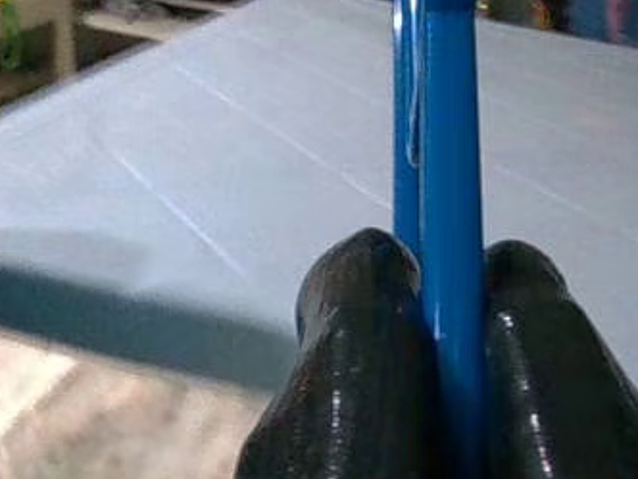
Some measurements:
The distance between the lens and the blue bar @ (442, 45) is 4 in.
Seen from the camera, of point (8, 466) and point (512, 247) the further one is point (8, 466).
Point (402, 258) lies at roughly 3 in from the camera.
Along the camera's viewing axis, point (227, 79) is 22 in out.
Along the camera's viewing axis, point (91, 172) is 16 in out.
